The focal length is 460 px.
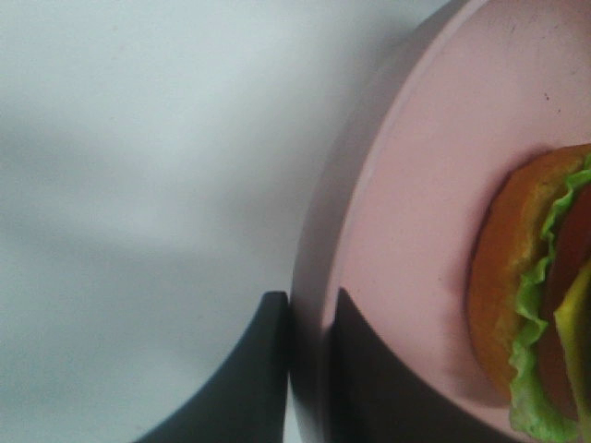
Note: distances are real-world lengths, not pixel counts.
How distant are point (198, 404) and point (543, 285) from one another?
12.3cm

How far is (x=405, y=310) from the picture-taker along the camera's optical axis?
15.3cm

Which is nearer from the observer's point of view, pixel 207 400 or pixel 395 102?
pixel 207 400

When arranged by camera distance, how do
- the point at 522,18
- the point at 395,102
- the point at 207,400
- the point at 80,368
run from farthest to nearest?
the point at 80,368 > the point at 522,18 > the point at 395,102 > the point at 207,400

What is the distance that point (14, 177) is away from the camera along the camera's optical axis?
0.152 metres

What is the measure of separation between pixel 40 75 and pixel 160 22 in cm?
4.2

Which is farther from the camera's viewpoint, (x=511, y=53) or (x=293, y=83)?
(x=293, y=83)

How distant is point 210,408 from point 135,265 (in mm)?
127

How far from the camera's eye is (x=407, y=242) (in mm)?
152

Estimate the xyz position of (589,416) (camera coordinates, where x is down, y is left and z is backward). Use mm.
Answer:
(61, -85, -134)

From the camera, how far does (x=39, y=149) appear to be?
15.3 centimetres

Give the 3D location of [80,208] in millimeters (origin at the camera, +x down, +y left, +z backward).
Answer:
(1, 77, -166)

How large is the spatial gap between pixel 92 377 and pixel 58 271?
2.09 inches

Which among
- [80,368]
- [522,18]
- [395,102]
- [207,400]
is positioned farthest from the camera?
[80,368]

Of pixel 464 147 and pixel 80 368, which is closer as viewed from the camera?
pixel 464 147

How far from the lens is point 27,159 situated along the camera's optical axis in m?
0.152

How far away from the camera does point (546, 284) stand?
0.488 ft

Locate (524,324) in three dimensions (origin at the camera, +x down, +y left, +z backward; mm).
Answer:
(39, -74, -151)

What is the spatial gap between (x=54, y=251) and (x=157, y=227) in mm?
37

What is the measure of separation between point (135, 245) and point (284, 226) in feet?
0.223

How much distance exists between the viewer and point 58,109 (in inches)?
5.95

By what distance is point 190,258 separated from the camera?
0.197 meters

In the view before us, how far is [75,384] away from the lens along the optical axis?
0.626 ft
